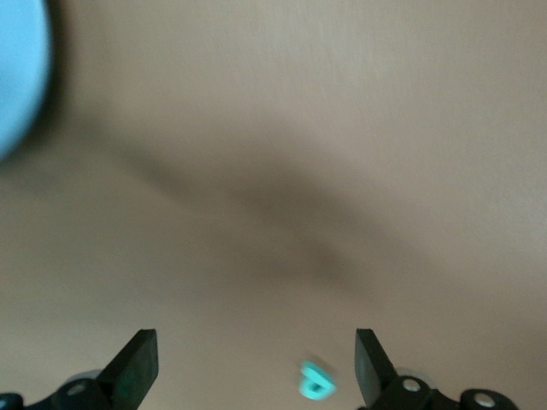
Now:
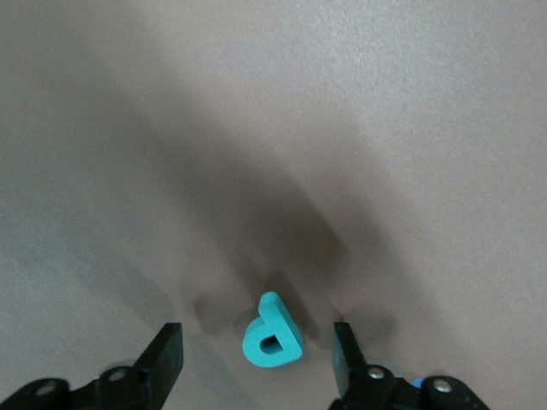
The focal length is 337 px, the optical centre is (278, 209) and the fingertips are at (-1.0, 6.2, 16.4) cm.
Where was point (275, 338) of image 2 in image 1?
[317, 384]
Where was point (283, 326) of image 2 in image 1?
[318, 377]
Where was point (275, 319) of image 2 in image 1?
[312, 375]
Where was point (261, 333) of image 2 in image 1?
[307, 382]
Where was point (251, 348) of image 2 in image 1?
[304, 390]
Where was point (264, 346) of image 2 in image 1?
[312, 388]
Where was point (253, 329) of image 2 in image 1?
[302, 381]
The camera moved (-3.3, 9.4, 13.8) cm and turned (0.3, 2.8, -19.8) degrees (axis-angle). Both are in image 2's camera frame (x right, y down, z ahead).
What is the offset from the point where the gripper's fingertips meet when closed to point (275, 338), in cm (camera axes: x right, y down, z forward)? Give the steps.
Match in image 1: (317, 384)
Lens distortion: small
Corrected for the turn = (317, 384) rotated by (-0.3, -2.8, 19.8) degrees = (239, 386)
Disparity in y = 386 - 338 = 48 px
Pixels from centre = 386 - 209 = 177 px
Depth = (focal length × move down - pixels from centre × move ahead) / disparity = (337 × 9.4 - 177 × 13.8) / 48 = (3167.8 - 2442.6) / 48 = 725.2 / 48 = 15.1 cm
Right of the camera = (x - centre x) × depth / focal length = (275 - 278) × 15.1 / 337 = -0.1 cm
Down from the camera = (y - centre y) × depth / focal length = (338 - 209) × 15.1 / 337 = 5.8 cm
Offset = (right, down, depth) - fingertips = (-0.1, 5.8, 15.1) - (-1.0, 6.2, 16.4) = (0.9, -0.4, -1.3) cm
Is that point where the fingertips would close? yes
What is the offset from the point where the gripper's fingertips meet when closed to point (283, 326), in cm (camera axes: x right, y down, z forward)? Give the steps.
Match in image 1: (318, 377)
Lens distortion: small
Corrected for the turn = (318, 377) rotated by (-0.3, -2.8, 19.8) degrees = (242, 380)
Disparity in y = 380 - 326 = 54 px
Pixels from centre = 380 - 209 = 171 px
Depth = (focal length × move down - pixels from centre × move ahead) / disparity = (337 × 9.4 - 171 × 13.8) / 54 = (3167.8 - 2359.8) / 54 = 808 / 54 = 15.0 cm
Right of the camera = (x - centre x) × depth / focal length = (283 - 278) × 15.0 / 337 = 0.2 cm
Down from the camera = (y - centre y) × depth / focal length = (326 - 209) × 15.0 / 337 = 5.2 cm
Offset = (right, down, depth) - fingertips = (0.2, 5.2, 15.0) - (-1.0, 6.2, 16.4) = (1.2, -1.0, -1.4) cm
Is that point where the fingertips would close? maybe
